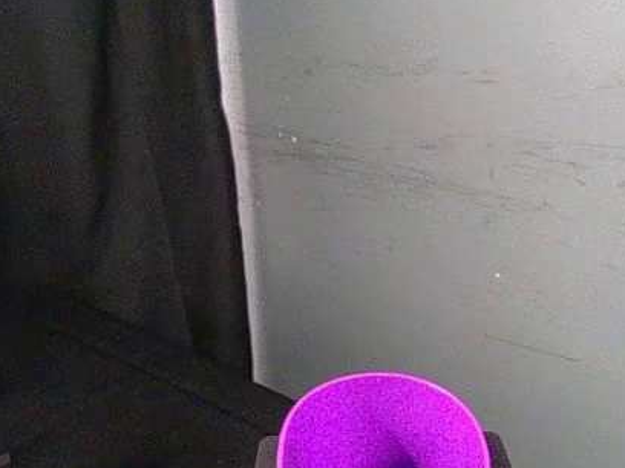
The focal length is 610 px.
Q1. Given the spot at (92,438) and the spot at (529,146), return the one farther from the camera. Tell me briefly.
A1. Probably the spot at (529,146).

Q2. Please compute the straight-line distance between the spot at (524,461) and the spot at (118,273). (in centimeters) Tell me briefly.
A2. Approximately 64.2 cm.

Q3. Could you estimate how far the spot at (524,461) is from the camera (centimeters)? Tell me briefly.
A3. The depth is 79.8 cm.

